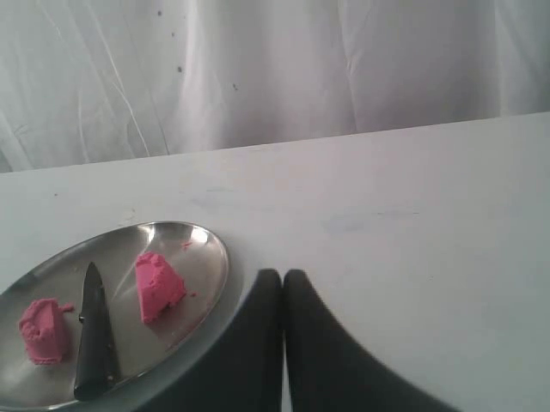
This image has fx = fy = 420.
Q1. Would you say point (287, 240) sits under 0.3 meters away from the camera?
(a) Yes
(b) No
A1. b

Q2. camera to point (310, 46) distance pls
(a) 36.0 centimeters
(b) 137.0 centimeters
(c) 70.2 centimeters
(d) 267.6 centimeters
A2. c

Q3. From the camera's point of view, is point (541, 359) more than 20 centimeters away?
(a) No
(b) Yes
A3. b

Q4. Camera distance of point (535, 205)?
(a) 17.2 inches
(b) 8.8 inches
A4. a

